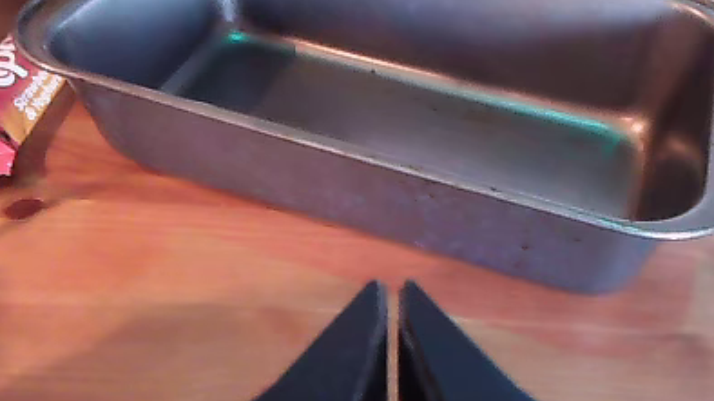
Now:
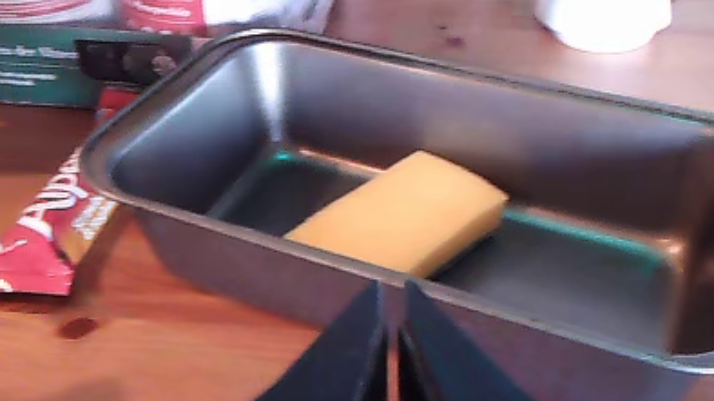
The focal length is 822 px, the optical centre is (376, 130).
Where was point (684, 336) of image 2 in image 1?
[644, 206]
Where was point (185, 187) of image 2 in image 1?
[132, 63]
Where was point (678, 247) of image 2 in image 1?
[641, 125]
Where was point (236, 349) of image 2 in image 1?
[190, 228]
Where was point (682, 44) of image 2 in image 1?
out of view
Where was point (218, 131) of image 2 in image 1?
[166, 7]
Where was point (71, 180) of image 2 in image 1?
[10, 58]
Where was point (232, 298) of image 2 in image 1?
[185, 178]
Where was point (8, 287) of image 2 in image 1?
out of view
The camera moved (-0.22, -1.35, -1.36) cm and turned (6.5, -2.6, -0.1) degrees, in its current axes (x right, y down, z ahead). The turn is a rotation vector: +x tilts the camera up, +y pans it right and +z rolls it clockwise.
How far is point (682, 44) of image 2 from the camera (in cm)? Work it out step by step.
In image 1: out of view, so can't triangulate
Depth ≈ 55.6 cm
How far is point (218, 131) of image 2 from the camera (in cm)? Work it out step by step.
In image 1: (166, 7)
Lens distortion: small
With the camera's turn undone = (166, 7) rotated by (-6.5, 2.6, 0.1) degrees = (207, 102)
Shift in y = 102 − 131 = -29 px
Pixels from centre = 102 − 130 = -28 px
Depth = (focal length × move down − pixels from centre × move ahead) / shift = (822 × (-1.35) − (-28) × (-1.36)) / (-29) = (-1109.7 − 38.08) / (-29) = -1147.78 / (-29) = 39.6 cm
